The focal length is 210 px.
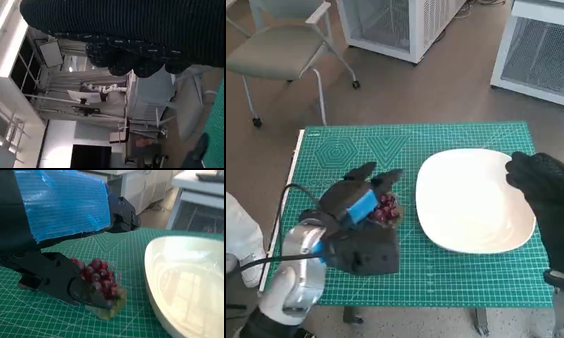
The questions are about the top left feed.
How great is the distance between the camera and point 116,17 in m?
0.081

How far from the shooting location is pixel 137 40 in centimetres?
8.2

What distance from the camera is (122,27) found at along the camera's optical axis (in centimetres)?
8.2

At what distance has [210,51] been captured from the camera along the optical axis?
70 millimetres

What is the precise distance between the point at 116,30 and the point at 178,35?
2.4cm

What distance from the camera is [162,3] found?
0.237 ft

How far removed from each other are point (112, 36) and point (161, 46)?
0.021 m

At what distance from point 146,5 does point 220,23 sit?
25 mm

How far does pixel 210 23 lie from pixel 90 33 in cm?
4.7

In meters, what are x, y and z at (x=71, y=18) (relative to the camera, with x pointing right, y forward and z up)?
(-0.016, 0.089, 0.027)

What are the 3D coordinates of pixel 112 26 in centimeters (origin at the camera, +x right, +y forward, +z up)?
(0.0, 8.4, 2.2)

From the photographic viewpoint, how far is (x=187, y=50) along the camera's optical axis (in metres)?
0.075

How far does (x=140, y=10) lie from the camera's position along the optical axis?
7.6 cm

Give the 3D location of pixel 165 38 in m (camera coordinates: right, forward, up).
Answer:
(0.019, 0.076, 0.016)

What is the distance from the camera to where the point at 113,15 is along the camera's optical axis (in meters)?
0.081

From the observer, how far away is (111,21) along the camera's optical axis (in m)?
0.083
